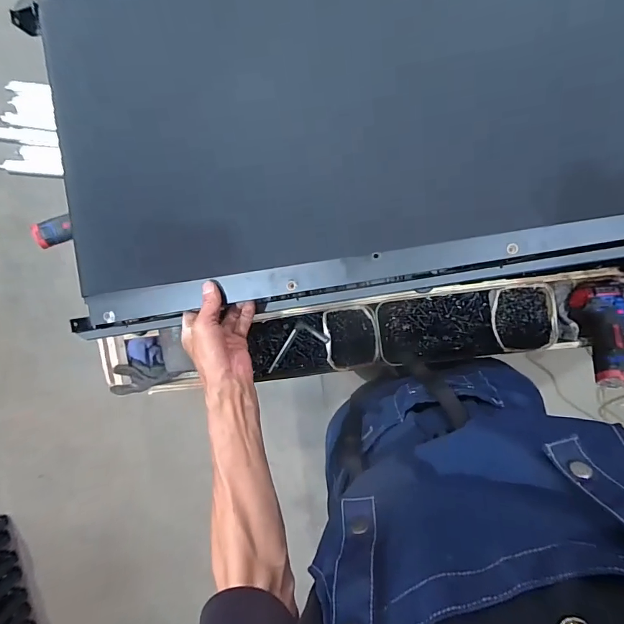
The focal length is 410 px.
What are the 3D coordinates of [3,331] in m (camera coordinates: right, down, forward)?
(-1.226, 0.079, 1.622)

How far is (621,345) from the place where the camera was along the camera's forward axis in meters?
0.707

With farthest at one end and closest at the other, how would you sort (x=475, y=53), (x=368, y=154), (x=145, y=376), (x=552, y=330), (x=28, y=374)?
(x=28, y=374) → (x=145, y=376) → (x=552, y=330) → (x=368, y=154) → (x=475, y=53)

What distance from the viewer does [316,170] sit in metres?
0.549

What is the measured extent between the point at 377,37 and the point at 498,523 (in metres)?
0.517

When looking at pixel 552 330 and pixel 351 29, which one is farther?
pixel 552 330

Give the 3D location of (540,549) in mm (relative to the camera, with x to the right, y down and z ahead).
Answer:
(139, 144, 247)

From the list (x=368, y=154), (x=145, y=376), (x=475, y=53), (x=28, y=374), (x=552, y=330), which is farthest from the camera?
(x=28, y=374)

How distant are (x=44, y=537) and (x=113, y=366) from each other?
1.213m

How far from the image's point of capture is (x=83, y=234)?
536 millimetres

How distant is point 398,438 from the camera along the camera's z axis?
1.591 feet

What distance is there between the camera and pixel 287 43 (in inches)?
19.63

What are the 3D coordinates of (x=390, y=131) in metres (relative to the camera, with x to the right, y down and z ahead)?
(0.100, -0.231, 0.523)

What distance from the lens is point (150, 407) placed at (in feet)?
5.314

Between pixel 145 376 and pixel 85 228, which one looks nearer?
pixel 85 228

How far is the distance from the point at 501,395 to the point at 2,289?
6.160ft

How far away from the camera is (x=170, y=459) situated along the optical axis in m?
1.706

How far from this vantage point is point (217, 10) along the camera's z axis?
49.1 centimetres

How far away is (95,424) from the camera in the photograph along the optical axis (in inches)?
58.91

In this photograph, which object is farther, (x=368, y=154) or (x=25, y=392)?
(x=25, y=392)

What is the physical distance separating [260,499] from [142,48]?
0.558 m

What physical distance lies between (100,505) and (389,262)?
1.603 metres

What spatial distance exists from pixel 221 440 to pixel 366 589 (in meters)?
0.229
